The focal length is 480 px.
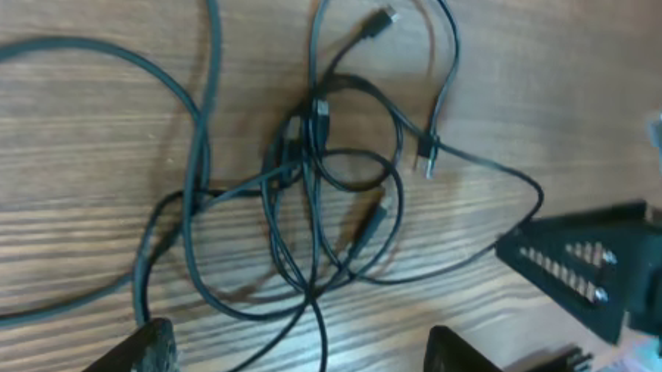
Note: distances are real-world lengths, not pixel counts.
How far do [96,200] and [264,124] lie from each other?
3.56 inches

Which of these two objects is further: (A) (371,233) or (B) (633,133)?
(B) (633,133)

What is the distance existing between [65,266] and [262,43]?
142 millimetres

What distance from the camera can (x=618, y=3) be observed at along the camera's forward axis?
0.42 metres

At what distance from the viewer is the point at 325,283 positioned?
1.006ft

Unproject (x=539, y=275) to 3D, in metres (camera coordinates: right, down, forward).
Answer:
(0.122, 0.052, 0.286)

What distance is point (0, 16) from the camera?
6.80 inches

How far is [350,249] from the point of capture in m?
0.31

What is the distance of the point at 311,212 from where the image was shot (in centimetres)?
28.2

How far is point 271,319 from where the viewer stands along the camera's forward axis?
289mm

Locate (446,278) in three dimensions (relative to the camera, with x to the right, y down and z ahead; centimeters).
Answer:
(9.0, 7.3, 38.1)

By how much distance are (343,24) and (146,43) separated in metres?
0.11

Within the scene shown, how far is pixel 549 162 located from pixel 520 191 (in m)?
0.04

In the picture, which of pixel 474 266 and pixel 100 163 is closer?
pixel 100 163

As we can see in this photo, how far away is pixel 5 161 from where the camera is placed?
0.19 m

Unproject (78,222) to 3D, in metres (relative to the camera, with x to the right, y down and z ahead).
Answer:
(-0.114, 0.017, 0.209)

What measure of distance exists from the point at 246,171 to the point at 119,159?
0.07 meters

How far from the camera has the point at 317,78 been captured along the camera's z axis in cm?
26.2

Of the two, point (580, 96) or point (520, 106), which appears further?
point (580, 96)

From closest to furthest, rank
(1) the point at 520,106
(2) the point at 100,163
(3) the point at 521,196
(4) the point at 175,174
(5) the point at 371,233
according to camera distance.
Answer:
(2) the point at 100,163 → (4) the point at 175,174 → (5) the point at 371,233 → (1) the point at 520,106 → (3) the point at 521,196

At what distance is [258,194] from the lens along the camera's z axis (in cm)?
26.0

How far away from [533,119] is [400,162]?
146 mm

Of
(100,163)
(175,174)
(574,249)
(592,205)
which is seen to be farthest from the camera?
(592,205)
